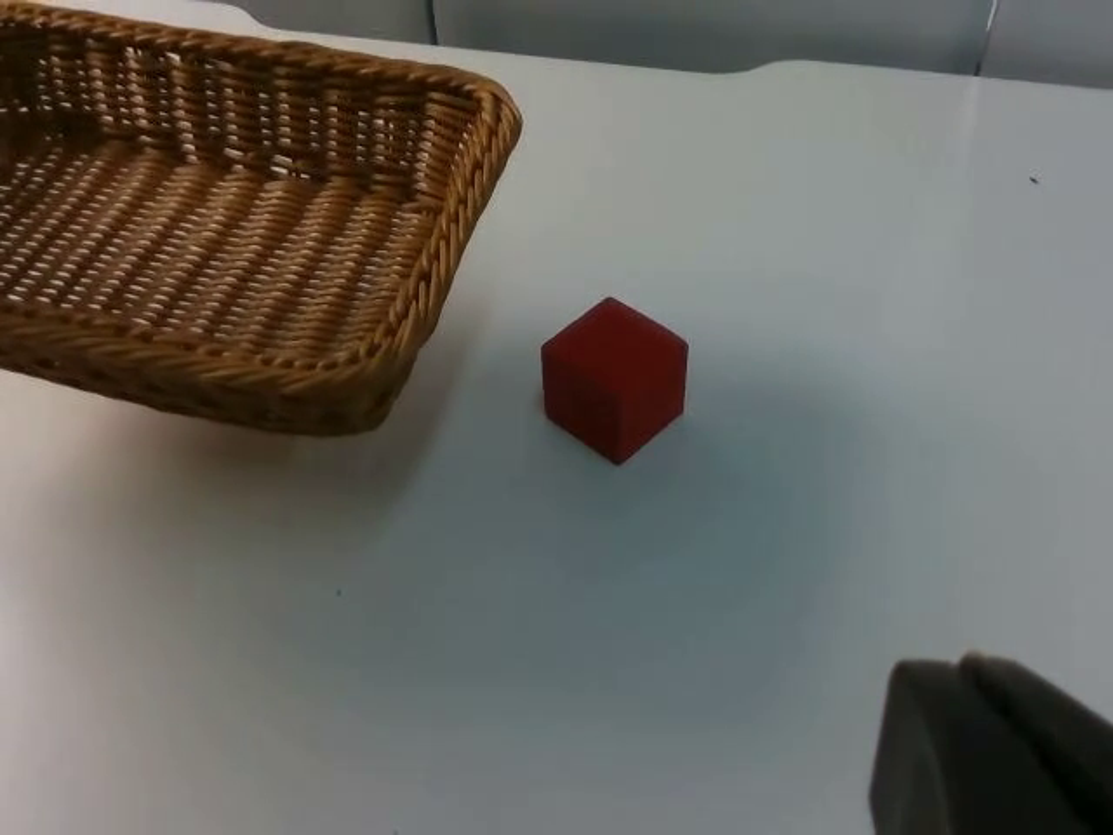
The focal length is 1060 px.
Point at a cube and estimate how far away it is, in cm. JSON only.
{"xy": [613, 376], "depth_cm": 47.9}
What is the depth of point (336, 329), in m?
0.481
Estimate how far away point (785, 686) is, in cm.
42.7
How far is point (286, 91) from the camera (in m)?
0.523
